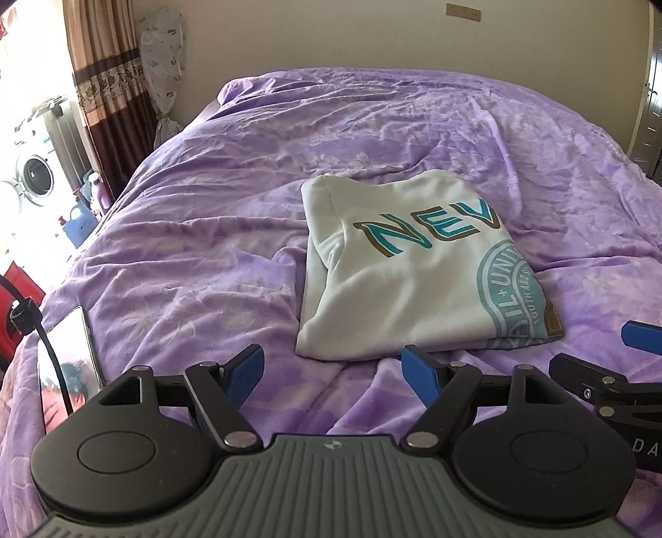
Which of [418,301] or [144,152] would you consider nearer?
[418,301]

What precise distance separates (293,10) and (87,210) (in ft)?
5.555

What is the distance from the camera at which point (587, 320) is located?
0.694 feet

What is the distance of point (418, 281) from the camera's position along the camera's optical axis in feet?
0.853

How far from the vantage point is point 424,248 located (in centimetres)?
30.9

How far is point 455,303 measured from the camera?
9.68 inches

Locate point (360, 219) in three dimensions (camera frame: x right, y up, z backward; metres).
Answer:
(0.033, 0.063, -0.345)

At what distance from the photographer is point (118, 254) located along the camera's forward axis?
298 mm

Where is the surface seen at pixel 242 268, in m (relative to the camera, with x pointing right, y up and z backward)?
(-0.089, 0.006, -0.306)

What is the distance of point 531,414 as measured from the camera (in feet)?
0.200

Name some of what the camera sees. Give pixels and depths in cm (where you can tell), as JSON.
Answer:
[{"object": "brown curtain", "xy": [106, 96], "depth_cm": 107.3}, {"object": "white T-shirt", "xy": [397, 272], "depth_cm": 26.7}, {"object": "washing machine", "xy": [35, 177]}, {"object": "purple bedspread", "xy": [214, 231], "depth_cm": 35.5}, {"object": "phone", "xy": [68, 364]}]

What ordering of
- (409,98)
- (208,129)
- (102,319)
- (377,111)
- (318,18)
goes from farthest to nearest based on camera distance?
(318,18) → (409,98) → (377,111) → (208,129) → (102,319)

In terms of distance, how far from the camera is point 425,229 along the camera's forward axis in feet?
1.147

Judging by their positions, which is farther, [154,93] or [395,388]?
[154,93]

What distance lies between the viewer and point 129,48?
117.9cm

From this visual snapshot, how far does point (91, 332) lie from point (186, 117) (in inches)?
84.88

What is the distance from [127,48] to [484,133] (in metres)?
1.960

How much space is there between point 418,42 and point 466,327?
2.081 meters
